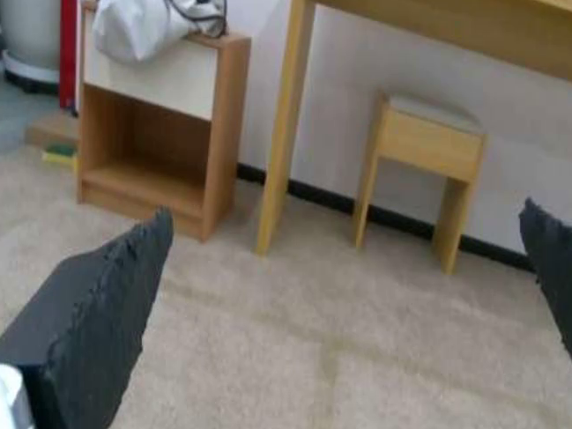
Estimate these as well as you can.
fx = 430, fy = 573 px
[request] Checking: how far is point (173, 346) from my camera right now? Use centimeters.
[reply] About 91.2 centimeters
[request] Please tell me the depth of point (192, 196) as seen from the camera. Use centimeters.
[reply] About 135.7 centimeters
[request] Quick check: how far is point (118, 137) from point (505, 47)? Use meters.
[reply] About 1.307 meters
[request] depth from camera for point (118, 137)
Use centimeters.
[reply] About 145.6 centimeters
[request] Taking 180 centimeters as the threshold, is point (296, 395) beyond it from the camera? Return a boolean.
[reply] False
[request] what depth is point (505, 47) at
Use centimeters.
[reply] About 140.6 centimeters
